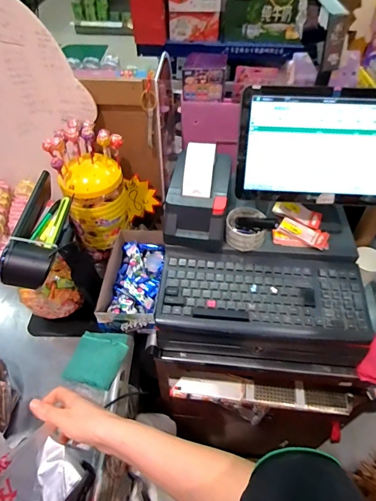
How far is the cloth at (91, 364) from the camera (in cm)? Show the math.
Endpoints: (110, 332), (84, 384)
Real size ≈ 11.8 cm
Apparent size = √((110 - 84)² + (384 - 332)²) = 58 px
Focal length ≈ 350 px
Distance from the camera = focal length × real size / apparent size = 350 × 11.8 / 58 = 71.2 cm
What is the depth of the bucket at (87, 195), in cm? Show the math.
Endpoints: (67, 121), (115, 239)
Real size ≈ 29.3 cm
Apparent size = √((115 - 67)² + (239 - 121)²) = 127 px
Distance from the camera = focal length × real size / apparent size = 350 × 29.3 / 127 = 80.7 cm
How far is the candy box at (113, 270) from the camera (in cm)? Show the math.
Endpoints: (140, 229), (127, 332)
Real size ≈ 23.7 cm
Apparent size = √((140 - 127)² + (332 - 229)²) = 104 px
Distance from the camera = focal length × real size / apparent size = 350 × 23.7 / 104 = 79.8 cm
